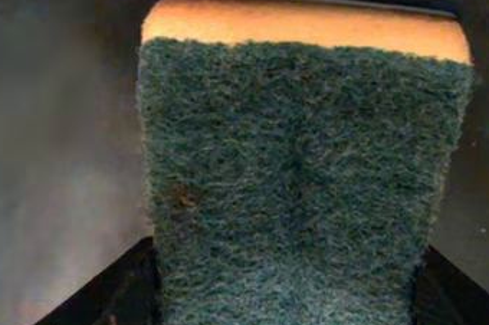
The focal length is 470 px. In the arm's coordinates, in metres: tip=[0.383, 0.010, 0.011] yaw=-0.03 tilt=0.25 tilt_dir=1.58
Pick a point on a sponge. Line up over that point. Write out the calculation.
Sponge: at (301, 156)
Where the gripper would land: (278, 264)
Offset right in the image ~ 0.004 m
Offset up in the image ~ 0.027 m
Image right, in the arm's axes = (cos(yaw), sin(yaw)) = (cos(-0.03), sin(-0.03)) = (1.000, -0.030)
Image up, in the arm's axes = (-sin(yaw), cos(yaw)) = (0.030, 1.000)
Move = offset right * image right + offset up * image up = 0.004 * (1.000, -0.030) + 0.027 * (0.030, 1.000) = (0.005, 0.027) m
Target = tip + move = (0.383, 0.010) + (0.005, 0.027) = (0.388, 0.037) m
Length of the move = sqrt(0.005**2 + 0.027**2) = 0.027 m
Lined up to begin with (within 0.02 m)? 0.027 >= 0.02, so no
